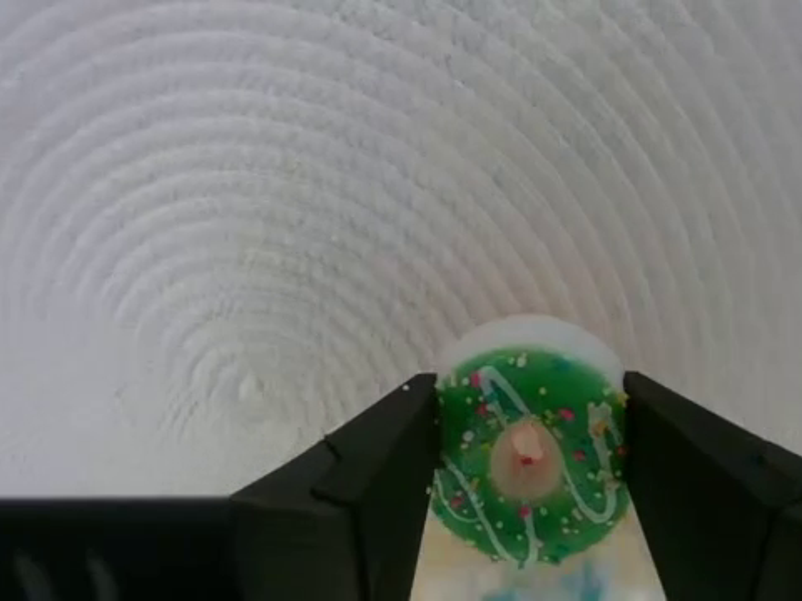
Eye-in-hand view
> Let me know the length of the small green donut. [centimeters] Round it. Number only.
5
> Width of the small green donut greater than 1 centimeter?
yes
